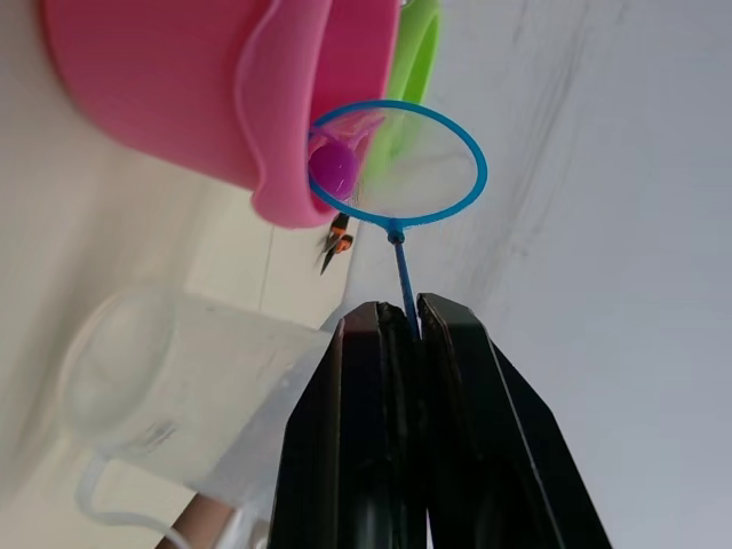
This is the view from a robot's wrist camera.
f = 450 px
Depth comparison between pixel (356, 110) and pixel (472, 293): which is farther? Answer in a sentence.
Pixel (472, 293) is deeper.
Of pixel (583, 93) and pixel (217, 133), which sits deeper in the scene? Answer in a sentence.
My answer is pixel (583, 93).
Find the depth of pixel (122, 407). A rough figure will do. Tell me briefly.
About 8 inches.
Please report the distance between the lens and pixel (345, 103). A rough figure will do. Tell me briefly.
Maybe 8 inches.
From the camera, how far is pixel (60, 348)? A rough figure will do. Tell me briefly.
7 inches or so.
